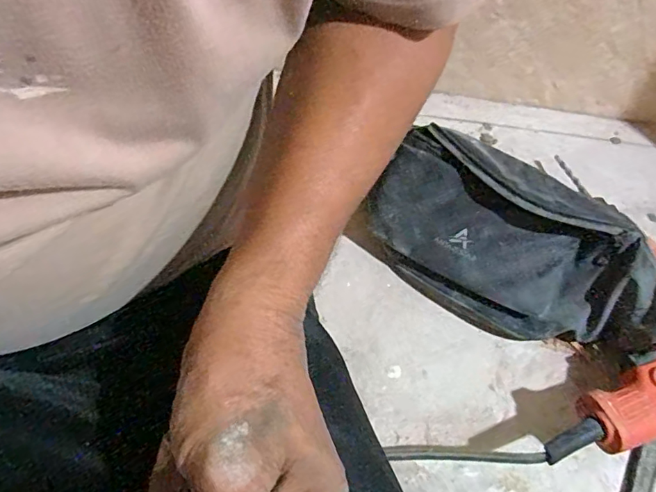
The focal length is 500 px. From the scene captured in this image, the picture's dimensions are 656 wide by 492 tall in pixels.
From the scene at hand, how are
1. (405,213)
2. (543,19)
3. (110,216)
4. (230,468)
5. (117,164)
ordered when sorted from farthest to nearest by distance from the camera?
(543,19) > (405,213) > (110,216) > (117,164) > (230,468)

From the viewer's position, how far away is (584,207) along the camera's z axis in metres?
0.431

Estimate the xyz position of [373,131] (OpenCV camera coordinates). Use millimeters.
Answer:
(26, -64, 274)

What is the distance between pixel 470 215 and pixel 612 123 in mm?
310

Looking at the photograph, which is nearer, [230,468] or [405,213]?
[230,468]

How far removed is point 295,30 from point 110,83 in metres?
0.080

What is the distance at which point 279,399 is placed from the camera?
208 millimetres

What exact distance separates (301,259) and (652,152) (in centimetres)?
57.8

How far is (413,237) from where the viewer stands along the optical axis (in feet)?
1.586

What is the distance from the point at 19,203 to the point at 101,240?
5.3 centimetres

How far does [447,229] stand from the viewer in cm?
46.8

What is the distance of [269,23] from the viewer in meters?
0.203

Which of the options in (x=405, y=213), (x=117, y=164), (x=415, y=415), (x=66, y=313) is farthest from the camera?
(x=405, y=213)

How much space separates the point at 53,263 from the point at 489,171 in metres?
0.353

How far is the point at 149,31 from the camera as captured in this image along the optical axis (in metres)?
0.172

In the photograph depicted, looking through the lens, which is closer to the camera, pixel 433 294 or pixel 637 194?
pixel 433 294

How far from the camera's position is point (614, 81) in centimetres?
57.7

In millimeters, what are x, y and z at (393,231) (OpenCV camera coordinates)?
(67, -15, 489)

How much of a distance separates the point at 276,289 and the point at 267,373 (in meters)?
0.039

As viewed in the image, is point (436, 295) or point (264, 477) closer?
point (264, 477)

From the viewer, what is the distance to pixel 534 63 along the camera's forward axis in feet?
1.894

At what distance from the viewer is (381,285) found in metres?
0.509

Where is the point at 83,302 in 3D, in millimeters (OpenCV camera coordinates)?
(-131, 30, 282)
